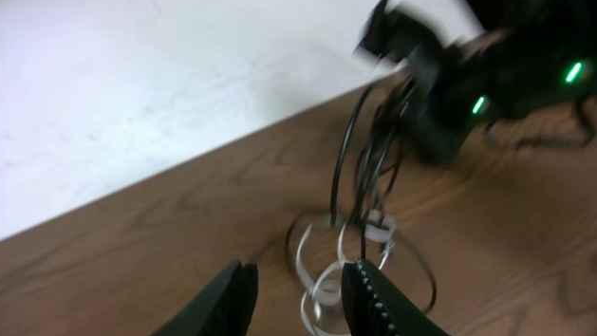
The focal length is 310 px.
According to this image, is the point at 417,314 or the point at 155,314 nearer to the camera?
the point at 417,314

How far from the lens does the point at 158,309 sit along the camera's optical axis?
0.469 m

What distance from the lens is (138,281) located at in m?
0.500

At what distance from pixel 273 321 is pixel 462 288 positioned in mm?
282

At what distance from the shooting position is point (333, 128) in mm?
680

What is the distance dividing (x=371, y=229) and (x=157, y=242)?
0.374 m

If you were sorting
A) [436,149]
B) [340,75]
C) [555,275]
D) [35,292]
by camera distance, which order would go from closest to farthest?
1. [436,149]
2. [555,275]
3. [35,292]
4. [340,75]

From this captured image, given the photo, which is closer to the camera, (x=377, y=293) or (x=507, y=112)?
(x=377, y=293)

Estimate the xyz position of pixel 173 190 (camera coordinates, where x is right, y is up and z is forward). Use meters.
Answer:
(-0.248, -0.044, 0.611)

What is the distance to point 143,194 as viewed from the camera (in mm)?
611

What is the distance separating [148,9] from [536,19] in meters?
0.462

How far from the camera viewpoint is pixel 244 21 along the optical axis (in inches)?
20.24

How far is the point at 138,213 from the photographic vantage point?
1.918 feet

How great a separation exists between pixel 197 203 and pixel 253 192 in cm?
10.8

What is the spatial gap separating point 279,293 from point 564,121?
67.1cm

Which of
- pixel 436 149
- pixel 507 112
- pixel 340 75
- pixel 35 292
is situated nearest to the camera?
pixel 507 112

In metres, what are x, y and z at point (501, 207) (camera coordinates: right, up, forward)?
(0.351, -0.068, 0.526)

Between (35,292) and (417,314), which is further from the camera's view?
(35,292)

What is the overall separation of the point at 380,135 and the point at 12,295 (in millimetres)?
630

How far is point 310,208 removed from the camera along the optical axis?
1.835 feet

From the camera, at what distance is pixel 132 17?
0.434m

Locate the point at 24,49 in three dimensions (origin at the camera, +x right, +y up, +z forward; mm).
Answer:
(-359, 155, 402)

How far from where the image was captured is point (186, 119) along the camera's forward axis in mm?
589
